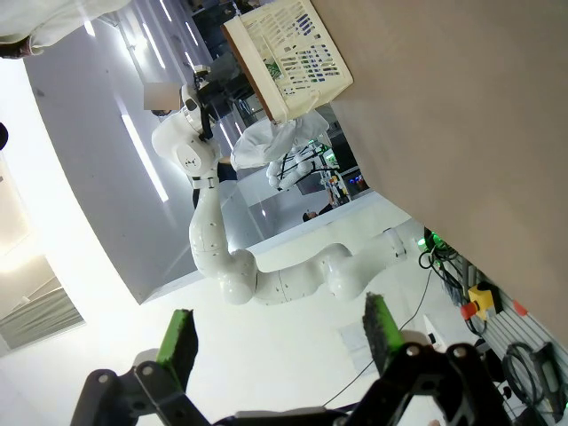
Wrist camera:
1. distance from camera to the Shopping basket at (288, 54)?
Roughly 61.8 centimetres from the viewpoint.
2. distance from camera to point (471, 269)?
Roughly 70.3 centimetres from the viewpoint.
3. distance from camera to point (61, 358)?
Roughly 228.8 centimetres from the viewpoint.
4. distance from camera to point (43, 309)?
Roughly 220.3 centimetres from the viewpoint.
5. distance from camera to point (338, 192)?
Roughly 305.4 centimetres from the viewpoint.
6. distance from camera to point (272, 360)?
Roughly 218.7 centimetres from the viewpoint.
